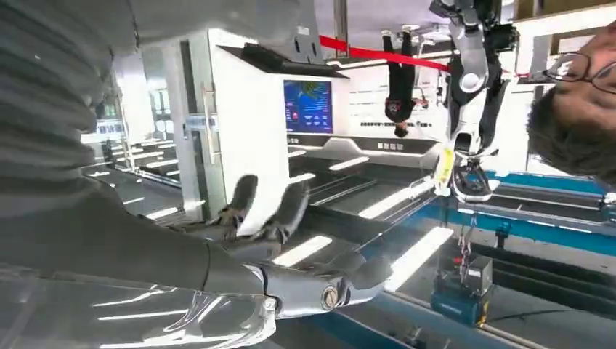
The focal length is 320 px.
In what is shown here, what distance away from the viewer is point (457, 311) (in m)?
1.841

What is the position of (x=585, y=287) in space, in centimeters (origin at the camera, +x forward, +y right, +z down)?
(270.4, 240.3, 95.7)

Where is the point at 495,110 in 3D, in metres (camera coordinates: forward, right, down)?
(1.520, 0.909, -0.324)

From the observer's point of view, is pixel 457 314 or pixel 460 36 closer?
pixel 460 36

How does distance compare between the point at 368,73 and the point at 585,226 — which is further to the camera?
the point at 368,73

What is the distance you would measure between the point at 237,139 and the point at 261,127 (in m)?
0.371

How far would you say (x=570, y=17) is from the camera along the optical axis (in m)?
1.709

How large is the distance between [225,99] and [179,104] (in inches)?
30.13

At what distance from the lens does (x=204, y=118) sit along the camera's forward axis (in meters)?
3.269

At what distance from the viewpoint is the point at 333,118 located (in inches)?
343.73

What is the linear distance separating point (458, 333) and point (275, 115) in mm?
2816

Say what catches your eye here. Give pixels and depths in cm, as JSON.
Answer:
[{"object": "blue screen", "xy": [308, 106], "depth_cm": 886.2}]

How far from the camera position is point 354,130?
27.265 ft

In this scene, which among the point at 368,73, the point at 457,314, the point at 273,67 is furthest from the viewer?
the point at 368,73

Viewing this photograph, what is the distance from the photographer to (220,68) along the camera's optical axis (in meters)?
3.107

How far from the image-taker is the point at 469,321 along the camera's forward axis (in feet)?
5.917

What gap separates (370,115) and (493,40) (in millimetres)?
6514

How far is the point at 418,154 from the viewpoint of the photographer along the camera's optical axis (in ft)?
23.758
